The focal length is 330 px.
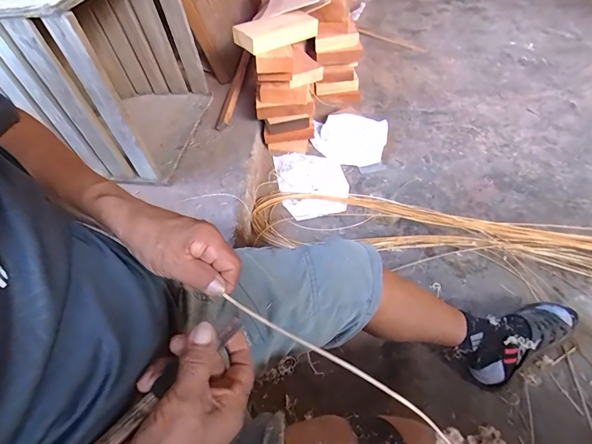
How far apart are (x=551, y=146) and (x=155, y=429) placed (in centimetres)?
127.8

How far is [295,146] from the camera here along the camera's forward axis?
1.139 metres

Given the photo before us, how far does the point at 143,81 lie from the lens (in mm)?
1169

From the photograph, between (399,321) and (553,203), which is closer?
(399,321)

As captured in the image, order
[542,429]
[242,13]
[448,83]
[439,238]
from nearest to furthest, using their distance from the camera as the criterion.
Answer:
1. [542,429]
2. [439,238]
3. [448,83]
4. [242,13]

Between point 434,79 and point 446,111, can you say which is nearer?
point 446,111

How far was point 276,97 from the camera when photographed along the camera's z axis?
99.8 cm

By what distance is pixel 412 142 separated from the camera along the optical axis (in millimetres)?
1075

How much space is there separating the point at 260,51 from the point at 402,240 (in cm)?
60.8

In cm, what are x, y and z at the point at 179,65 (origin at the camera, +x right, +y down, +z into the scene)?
(-39.0, -52.6, 110.8)

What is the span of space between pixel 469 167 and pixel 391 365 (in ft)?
2.180

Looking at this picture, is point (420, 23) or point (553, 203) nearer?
point (553, 203)

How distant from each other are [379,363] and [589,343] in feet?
1.411

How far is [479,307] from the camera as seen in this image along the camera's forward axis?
734mm

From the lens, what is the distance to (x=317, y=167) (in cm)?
106.0

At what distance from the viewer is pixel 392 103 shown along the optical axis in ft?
4.075

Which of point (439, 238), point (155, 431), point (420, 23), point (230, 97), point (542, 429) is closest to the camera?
point (155, 431)

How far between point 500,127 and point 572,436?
91.4cm

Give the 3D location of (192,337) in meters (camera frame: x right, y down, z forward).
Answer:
(-0.076, 0.085, 0.242)

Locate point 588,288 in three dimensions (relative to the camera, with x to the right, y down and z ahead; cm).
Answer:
(65.7, 15.0, 74.1)

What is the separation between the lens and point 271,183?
3.383ft

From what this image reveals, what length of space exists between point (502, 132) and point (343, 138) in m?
0.527

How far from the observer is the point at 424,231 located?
87.1cm
